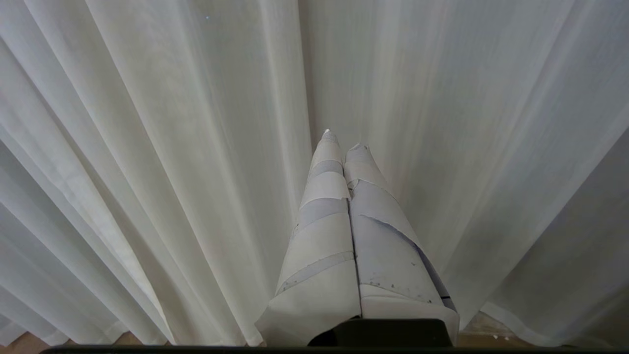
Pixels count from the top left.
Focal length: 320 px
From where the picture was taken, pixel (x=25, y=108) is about 0.403 m away.
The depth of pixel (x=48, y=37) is 0.358 m.
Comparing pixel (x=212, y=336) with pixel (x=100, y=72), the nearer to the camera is pixel (x=100, y=72).
